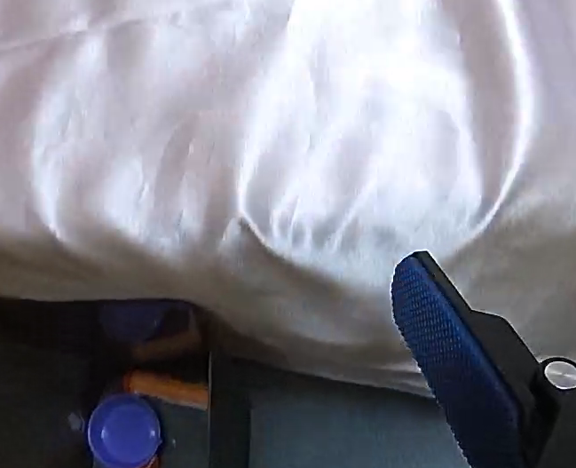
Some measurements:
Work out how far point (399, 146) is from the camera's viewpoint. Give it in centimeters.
Point (399, 146) appears at a camera distance of 14.5 centimeters.

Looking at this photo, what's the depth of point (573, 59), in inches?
The distance between the lens and point (573, 59) is 5.7 inches.

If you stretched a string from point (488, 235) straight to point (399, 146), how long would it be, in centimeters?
The direct distance between point (488, 235) and point (399, 146) works out to 3.5 centimeters.

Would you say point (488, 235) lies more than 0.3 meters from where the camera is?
No.

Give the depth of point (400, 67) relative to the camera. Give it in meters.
The depth of point (400, 67) is 0.152 meters.

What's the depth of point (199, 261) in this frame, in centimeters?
From where the picture was taken, point (199, 261) is about 15.3 centimeters away.

